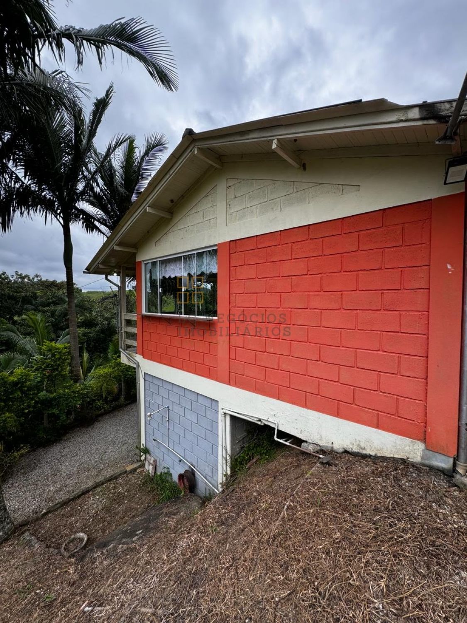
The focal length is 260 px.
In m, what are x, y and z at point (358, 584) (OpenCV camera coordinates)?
(0.83, 1.81, 1.73)

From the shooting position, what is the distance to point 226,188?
436cm

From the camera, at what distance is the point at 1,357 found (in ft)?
32.8

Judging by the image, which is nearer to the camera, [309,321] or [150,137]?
[309,321]

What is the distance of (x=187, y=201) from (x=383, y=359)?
4.37 m

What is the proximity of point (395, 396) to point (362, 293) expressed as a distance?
3.72 ft

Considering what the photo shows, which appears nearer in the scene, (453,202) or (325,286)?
(453,202)

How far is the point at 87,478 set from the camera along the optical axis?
689cm

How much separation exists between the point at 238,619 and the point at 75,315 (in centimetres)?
1087

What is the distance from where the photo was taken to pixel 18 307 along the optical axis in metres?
16.4

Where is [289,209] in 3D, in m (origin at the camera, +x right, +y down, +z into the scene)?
(0.76, -1.37, 3.52)

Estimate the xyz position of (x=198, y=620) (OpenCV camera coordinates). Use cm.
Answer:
(-25, 226, 191)

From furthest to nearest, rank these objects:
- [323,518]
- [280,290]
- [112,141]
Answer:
1. [112,141]
2. [280,290]
3. [323,518]

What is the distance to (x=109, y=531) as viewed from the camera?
16.4 ft

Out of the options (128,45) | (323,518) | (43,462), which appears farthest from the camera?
(43,462)

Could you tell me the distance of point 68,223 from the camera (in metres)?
9.64

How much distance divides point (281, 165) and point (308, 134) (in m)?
0.86

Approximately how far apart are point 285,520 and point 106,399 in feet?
36.3

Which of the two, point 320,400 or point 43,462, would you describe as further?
point 43,462

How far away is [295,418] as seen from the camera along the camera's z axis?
3.58m

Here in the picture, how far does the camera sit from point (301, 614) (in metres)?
1.69

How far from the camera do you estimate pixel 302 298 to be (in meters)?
3.41

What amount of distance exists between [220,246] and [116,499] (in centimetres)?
615
